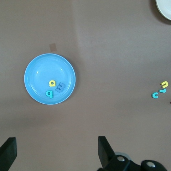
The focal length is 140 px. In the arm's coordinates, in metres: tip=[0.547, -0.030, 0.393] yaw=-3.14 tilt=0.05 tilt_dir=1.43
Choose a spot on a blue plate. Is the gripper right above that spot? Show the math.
Blue plate: pixel (41, 69)
Spot straight below the gripper: (64, 89)
Gap right in the image ≈ -0.092 m
Gap up in the image ≈ 0.079 m
Image right, in the arm's axes = (cos(yaw), sin(yaw)) = (cos(-3.14), sin(-3.14)) = (-1.000, -0.002)
Image up, in the arm's axes = (-sin(yaw), cos(yaw)) = (0.002, -1.000)
Move = gap right * image right + gap up * image up = -0.092 * (-1.000, -0.002) + 0.079 * (0.002, -1.000) = (0.092, -0.079) m
Target = tip + move = (0.547, -0.030) + (0.092, -0.079) = (0.639, -0.109) m
Length of the move = sqrt(0.092^2 + (-0.079)^2) = 0.121 m
Lined up (within 0.02 m)? 0.121 >= 0.02, so no
